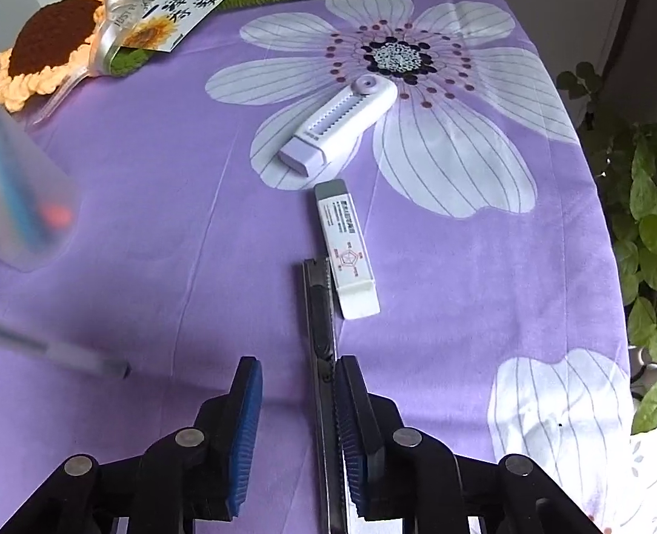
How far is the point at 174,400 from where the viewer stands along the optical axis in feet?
0.486

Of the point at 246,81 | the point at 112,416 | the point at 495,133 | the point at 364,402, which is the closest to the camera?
the point at 364,402

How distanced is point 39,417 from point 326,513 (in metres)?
0.163

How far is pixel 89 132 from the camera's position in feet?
0.799

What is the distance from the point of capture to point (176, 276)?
6.88 inches

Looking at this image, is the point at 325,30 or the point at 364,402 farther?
the point at 325,30

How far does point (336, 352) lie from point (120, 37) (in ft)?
1.002

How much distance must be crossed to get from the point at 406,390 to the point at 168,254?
0.133 meters

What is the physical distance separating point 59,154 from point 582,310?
36.8 cm

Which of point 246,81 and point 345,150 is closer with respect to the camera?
point 345,150

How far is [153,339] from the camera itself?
162 mm

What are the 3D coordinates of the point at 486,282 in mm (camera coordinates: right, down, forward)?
(69, 7, 152)

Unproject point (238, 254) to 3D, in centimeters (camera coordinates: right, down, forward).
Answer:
(-4.3, -0.6, 17.5)

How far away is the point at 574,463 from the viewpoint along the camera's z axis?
113mm

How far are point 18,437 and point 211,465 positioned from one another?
7.17 inches

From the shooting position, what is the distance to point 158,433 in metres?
0.142

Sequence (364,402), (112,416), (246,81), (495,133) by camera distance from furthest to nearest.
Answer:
(246,81), (495,133), (112,416), (364,402)

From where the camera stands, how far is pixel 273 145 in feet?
0.663

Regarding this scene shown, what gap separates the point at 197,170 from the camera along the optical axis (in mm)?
203

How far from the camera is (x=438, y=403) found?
13.4cm

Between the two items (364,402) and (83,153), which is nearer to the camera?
(364,402)

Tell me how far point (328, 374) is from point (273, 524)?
67 millimetres

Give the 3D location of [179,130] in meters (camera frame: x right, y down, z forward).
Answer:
(-0.098, -0.091, 0.222)
